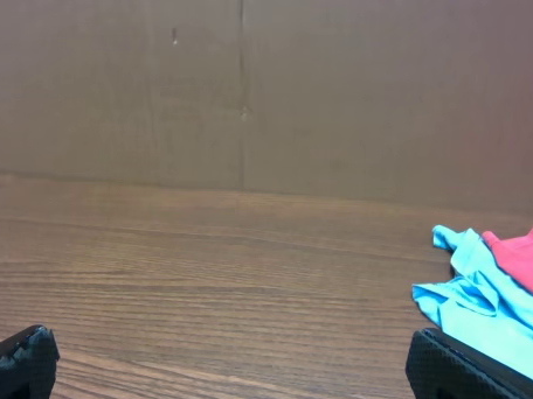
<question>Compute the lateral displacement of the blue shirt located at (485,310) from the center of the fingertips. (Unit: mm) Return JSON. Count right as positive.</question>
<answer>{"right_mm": 241}</answer>
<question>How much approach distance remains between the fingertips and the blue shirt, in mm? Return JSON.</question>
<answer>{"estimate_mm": 216}</answer>
